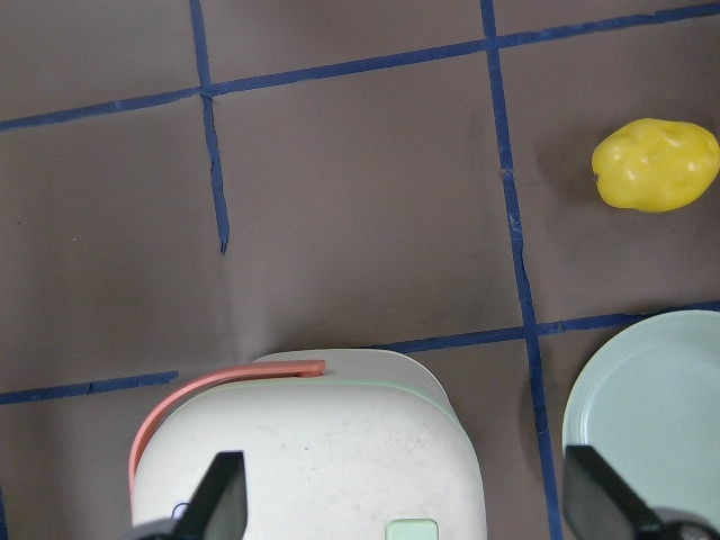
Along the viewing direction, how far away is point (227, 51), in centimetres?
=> Estimated at 44.4 centimetres.
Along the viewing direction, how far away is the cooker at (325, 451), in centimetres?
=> Estimated at 25.8 centimetres.
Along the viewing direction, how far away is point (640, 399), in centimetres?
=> Estimated at 41.5 centimetres.
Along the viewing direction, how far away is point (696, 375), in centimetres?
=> Estimated at 41.2 centimetres.
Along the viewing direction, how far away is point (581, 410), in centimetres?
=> Estimated at 41.3 centimetres.
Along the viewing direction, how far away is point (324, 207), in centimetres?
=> Estimated at 44.0 centimetres.
